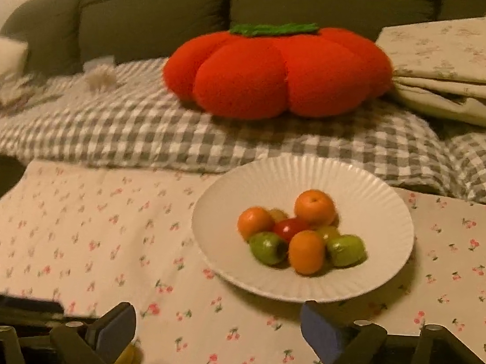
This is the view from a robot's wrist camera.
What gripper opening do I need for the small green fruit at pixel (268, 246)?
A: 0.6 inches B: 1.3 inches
B
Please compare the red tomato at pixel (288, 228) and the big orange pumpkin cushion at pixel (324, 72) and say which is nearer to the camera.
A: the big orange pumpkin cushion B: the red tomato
B
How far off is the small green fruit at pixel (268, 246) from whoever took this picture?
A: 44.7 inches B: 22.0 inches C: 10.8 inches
C
